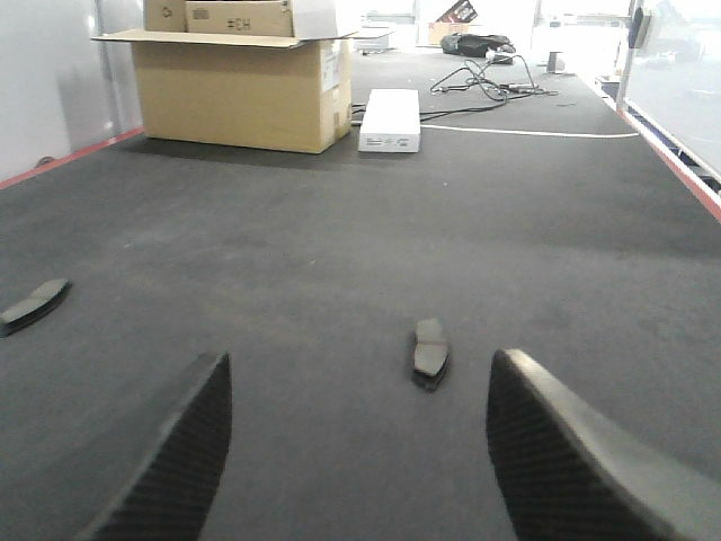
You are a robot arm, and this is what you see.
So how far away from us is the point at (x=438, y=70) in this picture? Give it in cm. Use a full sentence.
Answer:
In camera coordinates, the point at (x=438, y=70) has a depth of 258.7 centimeters.
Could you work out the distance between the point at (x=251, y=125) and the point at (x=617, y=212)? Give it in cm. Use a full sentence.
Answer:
The direct distance between the point at (x=251, y=125) and the point at (x=617, y=212) works out to 79.0 centimeters.
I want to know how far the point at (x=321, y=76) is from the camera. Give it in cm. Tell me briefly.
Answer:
The point at (x=321, y=76) is at a depth of 119.4 centimeters.
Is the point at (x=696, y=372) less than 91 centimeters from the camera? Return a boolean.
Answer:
True
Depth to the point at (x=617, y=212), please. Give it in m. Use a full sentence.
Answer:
The point at (x=617, y=212) appears at a camera distance of 0.957 meters.
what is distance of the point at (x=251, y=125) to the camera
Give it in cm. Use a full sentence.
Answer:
The point at (x=251, y=125) lies at roughly 127.6 centimeters from the camera.
